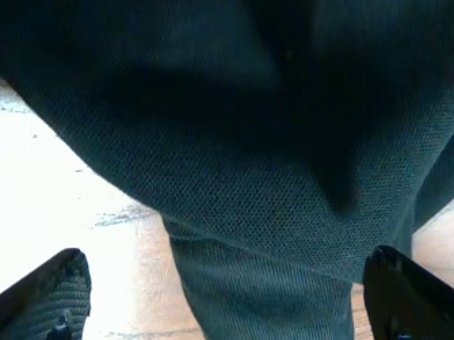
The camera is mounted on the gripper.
Q1. Measured only along the gripper's pointing direction, how far away from the fingertips is the black fabric at 308,45? (in m)
A1. 0.043 meters

Q2. How much should the hand move in the plane perpendicular to the gripper's axis to point right at the black fabric at 308,45? (in m)
A2. 0.022 meters right / 0.037 meters up

